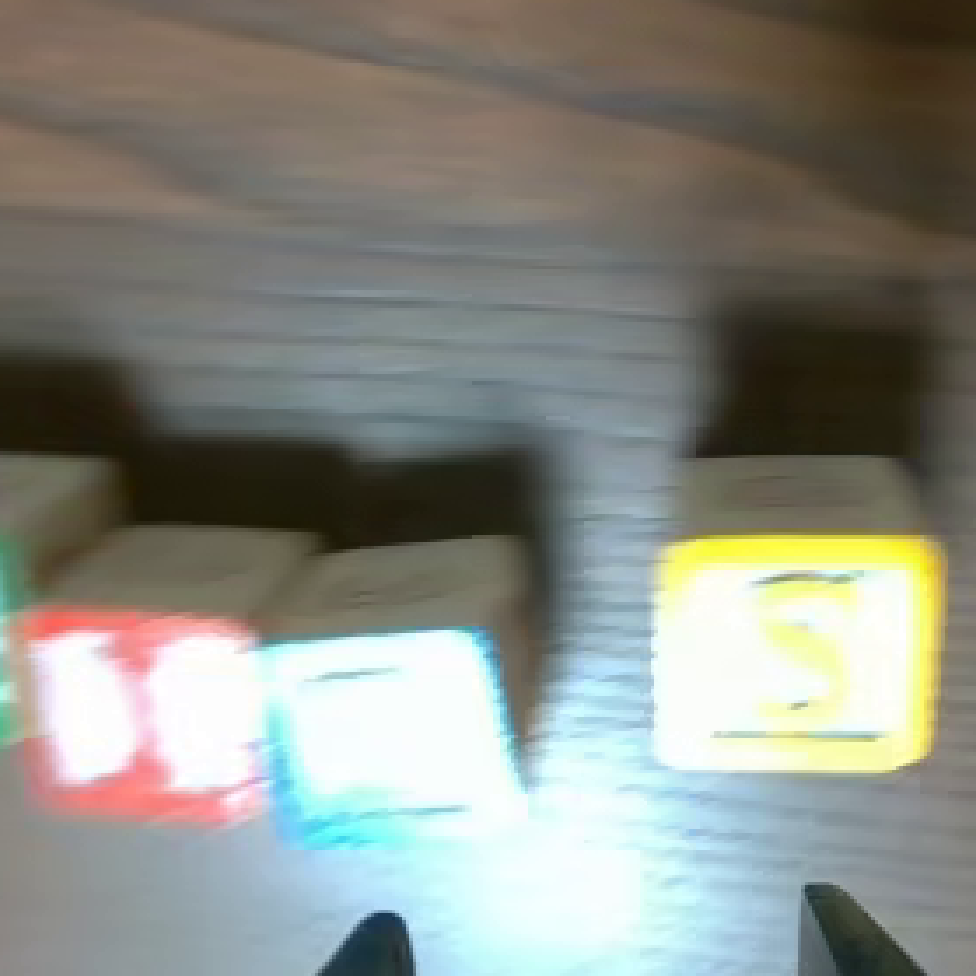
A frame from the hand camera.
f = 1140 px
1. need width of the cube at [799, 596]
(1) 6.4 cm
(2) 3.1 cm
2
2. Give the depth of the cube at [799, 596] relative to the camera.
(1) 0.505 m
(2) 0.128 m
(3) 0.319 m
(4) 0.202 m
2
